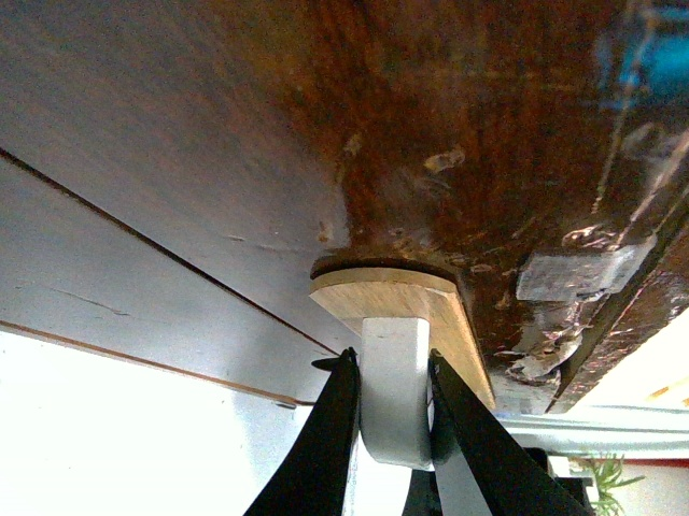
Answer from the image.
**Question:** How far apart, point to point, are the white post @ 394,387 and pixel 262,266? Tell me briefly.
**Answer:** Best guess: 3.6 centimetres.

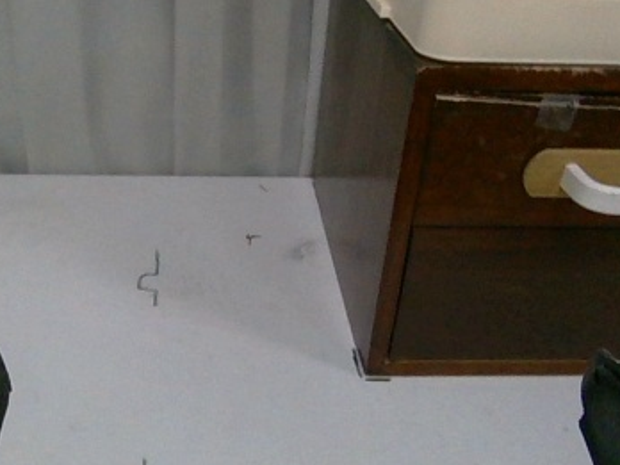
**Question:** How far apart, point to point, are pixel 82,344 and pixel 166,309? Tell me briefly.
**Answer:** Best guess: 7.0 centimetres.

